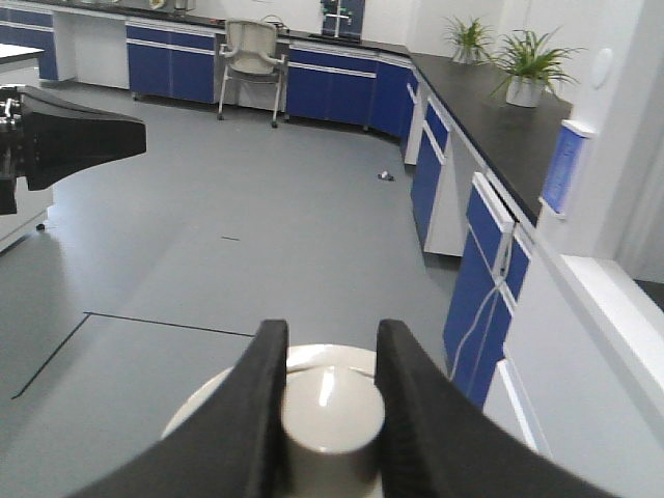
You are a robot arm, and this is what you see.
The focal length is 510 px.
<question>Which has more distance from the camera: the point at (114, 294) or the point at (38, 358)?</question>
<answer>the point at (114, 294)</answer>
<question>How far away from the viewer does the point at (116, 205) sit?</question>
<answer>2.68 metres</answer>
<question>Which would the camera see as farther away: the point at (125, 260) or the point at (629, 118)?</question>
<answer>the point at (125, 260)</answer>
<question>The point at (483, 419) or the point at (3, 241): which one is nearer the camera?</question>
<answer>the point at (483, 419)</answer>
